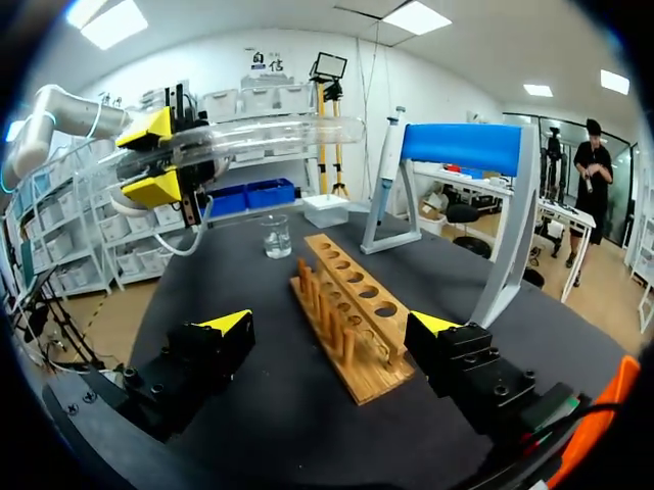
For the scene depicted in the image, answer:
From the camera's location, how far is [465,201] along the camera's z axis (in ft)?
9.002

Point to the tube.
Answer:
(271, 135)

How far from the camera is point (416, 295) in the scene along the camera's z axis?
321 millimetres

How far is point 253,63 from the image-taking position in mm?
1677

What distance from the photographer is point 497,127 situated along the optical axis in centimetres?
18.8

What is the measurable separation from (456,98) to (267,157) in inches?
142.53

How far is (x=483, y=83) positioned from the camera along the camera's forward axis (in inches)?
105.71

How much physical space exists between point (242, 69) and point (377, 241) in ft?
7.986

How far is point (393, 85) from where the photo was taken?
94.02 inches

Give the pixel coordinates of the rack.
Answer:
[354, 305]

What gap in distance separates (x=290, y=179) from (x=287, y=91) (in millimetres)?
1022

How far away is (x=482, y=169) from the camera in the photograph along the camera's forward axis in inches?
8.86

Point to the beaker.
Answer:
[275,236]

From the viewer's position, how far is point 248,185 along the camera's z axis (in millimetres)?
2126

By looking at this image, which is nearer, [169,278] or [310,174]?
[169,278]

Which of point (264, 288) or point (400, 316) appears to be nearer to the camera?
point (400, 316)

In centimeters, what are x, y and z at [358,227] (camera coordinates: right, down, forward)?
(7.6, -3.2, 60.8)

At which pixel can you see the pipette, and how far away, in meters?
(389, 154), 0.354 meters

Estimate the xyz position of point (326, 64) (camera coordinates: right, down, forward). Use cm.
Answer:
(-4.0, -139.7, 132.0)

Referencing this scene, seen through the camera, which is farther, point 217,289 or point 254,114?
point 254,114

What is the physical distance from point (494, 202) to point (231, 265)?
156.23 inches
